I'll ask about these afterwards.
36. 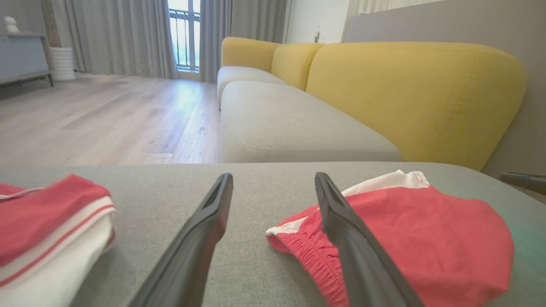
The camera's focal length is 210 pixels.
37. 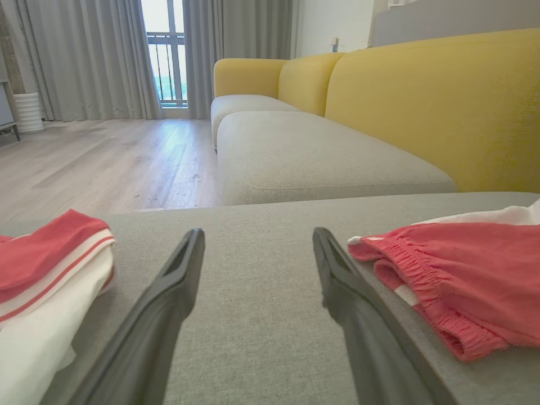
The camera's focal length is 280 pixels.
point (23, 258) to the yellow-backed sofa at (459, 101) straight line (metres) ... 0.92
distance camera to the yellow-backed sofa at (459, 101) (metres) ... 0.74
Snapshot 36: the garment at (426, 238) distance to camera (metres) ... 0.22
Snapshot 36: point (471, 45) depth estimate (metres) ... 0.58
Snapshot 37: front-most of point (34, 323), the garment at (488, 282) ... point (34, 323)
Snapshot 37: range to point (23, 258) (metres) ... 0.19
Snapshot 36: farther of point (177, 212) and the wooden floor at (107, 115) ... wooden floor at (107, 115)
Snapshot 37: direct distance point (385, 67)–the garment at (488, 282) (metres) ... 1.08
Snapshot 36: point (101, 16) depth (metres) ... 2.68
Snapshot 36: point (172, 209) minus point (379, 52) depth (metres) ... -0.64
